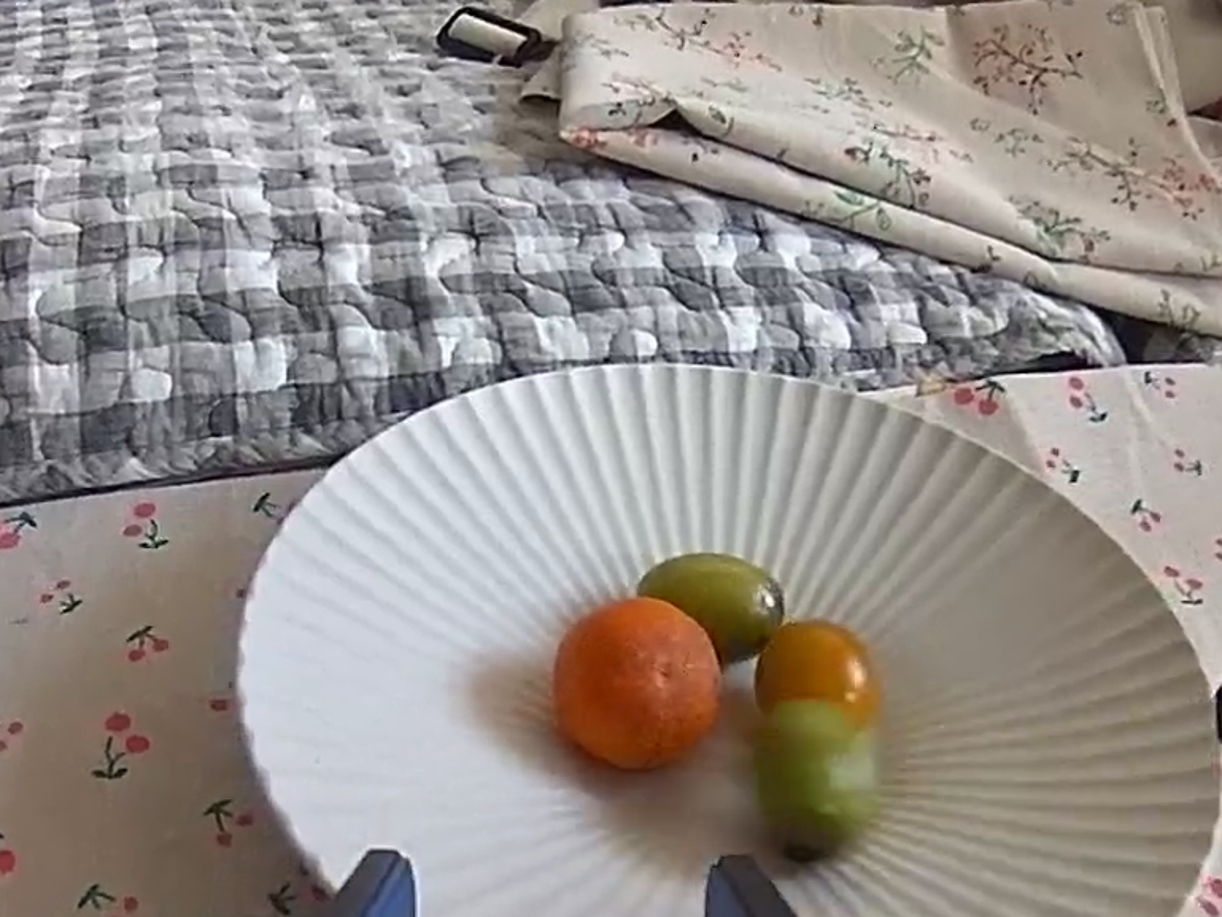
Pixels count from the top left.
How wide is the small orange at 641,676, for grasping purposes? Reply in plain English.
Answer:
From the image, the width of the small orange at 641,676 is estimated at 4 centimetres.
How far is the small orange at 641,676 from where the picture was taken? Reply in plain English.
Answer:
The small orange at 641,676 is at a depth of 25 centimetres.
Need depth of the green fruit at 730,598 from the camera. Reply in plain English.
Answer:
The green fruit at 730,598 sits 27 centimetres from the camera.
